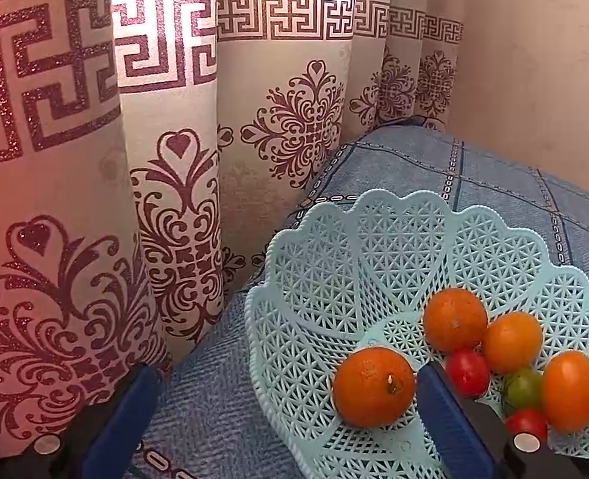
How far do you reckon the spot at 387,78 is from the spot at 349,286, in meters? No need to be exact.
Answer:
My estimate is 0.46m.
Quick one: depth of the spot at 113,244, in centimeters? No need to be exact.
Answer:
Depth: 12cm.
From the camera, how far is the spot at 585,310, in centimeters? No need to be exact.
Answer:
Around 18cm.
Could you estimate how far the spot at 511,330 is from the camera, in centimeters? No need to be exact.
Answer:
18cm from the camera.
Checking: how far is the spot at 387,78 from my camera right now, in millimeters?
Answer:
556mm.
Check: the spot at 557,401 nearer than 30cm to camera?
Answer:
Yes.
